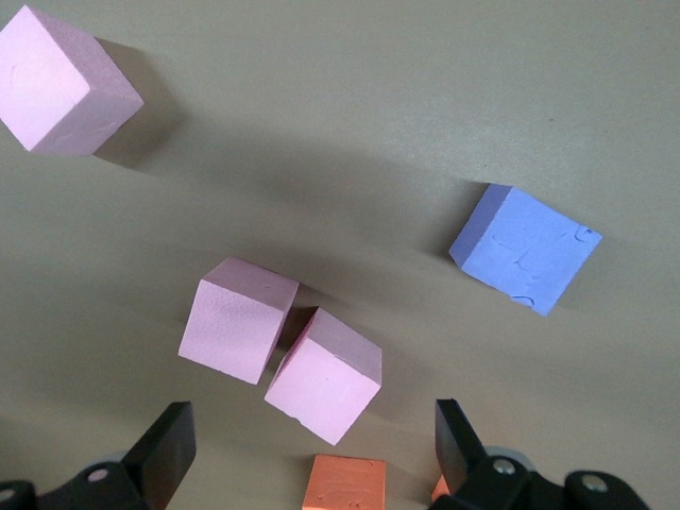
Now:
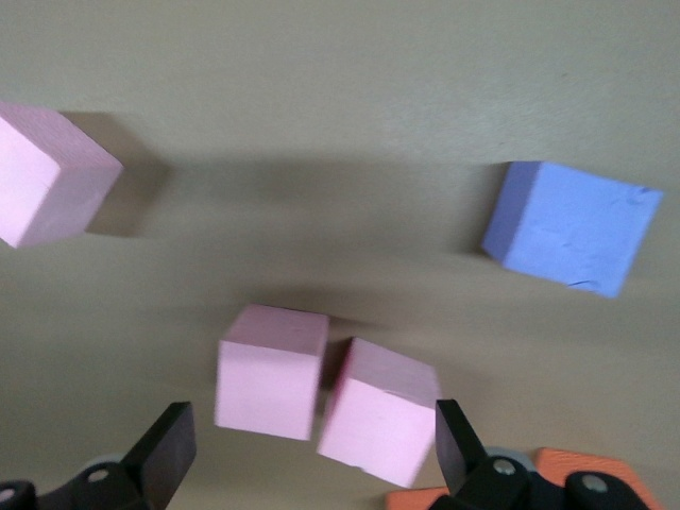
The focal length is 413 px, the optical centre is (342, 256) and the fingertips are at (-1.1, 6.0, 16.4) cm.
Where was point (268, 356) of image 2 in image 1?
[239, 302]
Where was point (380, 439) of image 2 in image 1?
[322, 397]
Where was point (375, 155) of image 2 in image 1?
[374, 149]
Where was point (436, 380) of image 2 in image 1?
[381, 359]
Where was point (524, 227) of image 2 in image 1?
[485, 239]
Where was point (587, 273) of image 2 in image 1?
[528, 290]
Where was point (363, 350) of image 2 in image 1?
[324, 319]
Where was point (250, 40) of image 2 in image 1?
[287, 19]
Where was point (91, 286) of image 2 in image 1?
[87, 206]
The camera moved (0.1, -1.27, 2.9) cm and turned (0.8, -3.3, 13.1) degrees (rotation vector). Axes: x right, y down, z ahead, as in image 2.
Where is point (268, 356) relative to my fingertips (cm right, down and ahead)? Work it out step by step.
Match in image 1: (239, 302)
Lens distortion: small
Corrected for the turn = (239, 302) rotated by (-0.8, 3.3, -13.1) degrees = (277, 326)
Disparity in y = 326 − 356 = -30 px
Pixels from centre = 326 − 256 = 70 px
Depth = (focal length × move down − pixels from centre × move ahead) ÷ disparity = (413 × (-1.27) − 70 × 2.9) ÷ (-30) = (-524.51 − 203) ÷ (-30) = -727.51 ÷ (-30) = 24.3 cm
Right of the camera = (x − centre x) × depth ÷ focal length = (268 − 342) × 24.3 ÷ 413 = -4.4 cm
Down from the camera = (y − centre y) × depth ÷ focal length = (356 − 256) × 24.3 ÷ 413 = 5.9 cm
Offset = (right, down, depth) − fingertips = (-4.4, 5.9, 24.3) − (-1.1, 6.0, 16.4) = (-3.3, -0.1, 7.9) cm
Between the fingers? no
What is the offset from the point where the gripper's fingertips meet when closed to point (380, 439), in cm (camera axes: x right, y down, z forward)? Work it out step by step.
Match in image 1: (322, 397)
Lens distortion: small
Corrected for the turn = (322, 397) rotated by (-0.8, 3.3, -13.1) degrees = (379, 402)
Disparity in y = 402 − 439 = -37 px
Pixels from centre = 402 − 256 = 146 px
Depth = (focal length × move down − pixels from centre × move ahead) ÷ disparity = (413 × (-1.27) − 146 × 2.9) ÷ (-37) = (-524.51 − 423.4) ÷ (-37) = -947.91 ÷ (-37) = 25.6 cm
Right of the camera = (x − centre x) × depth ÷ focal length = (380 − 342) × 25.6 ÷ 413 = 2.4 cm
Down from the camera = (y − centre y) × depth ÷ focal length = (439 − 256) × 25.6 ÷ 413 = 11.3 cm
Offset = (right, down, depth) − fingertips = (2.4, 11.3, 25.6) − (-1.1, 6.0, 16.4) = (3.5, 5.3, 9.2) cm
Between the fingers? no
